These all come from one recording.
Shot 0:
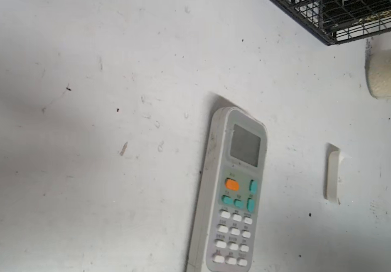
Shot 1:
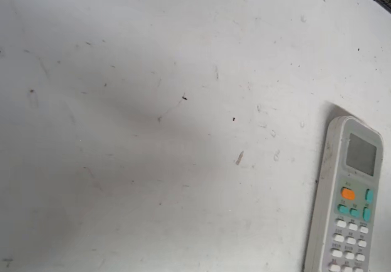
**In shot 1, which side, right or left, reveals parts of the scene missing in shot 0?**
left

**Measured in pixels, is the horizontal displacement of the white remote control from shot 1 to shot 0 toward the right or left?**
left

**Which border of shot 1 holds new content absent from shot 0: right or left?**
left

